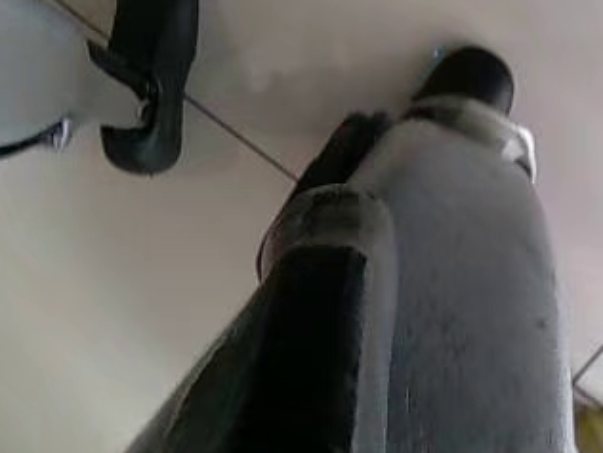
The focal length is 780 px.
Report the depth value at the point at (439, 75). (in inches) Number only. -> 23.4
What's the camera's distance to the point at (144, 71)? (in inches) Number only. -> 24.7
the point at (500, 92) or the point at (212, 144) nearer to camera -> point at (500, 92)
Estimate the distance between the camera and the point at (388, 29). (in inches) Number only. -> 24.3
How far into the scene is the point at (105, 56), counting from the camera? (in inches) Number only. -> 22.0
